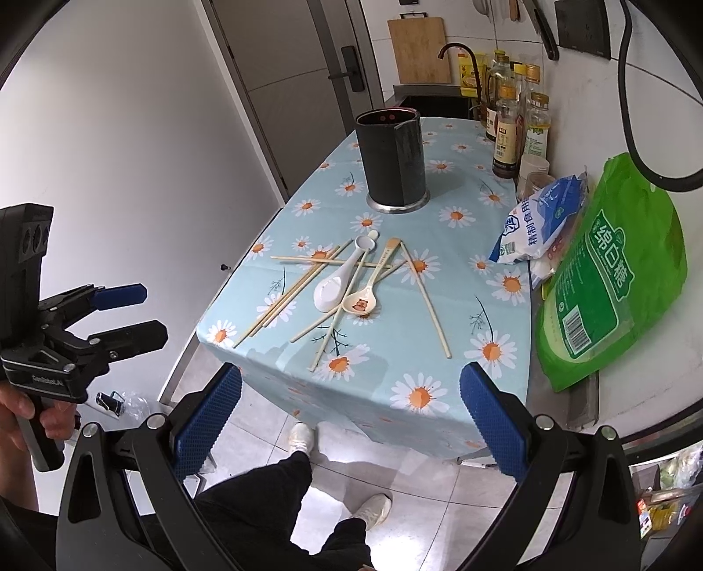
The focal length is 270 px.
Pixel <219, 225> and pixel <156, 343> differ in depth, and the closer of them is pixel <156, 343>.
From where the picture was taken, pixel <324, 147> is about 1.55 m away.
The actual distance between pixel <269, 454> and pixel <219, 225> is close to 1.38 m.
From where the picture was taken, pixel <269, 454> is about 1.04 m away.
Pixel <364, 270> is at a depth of 0.39 m.
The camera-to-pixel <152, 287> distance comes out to 1.21 m.
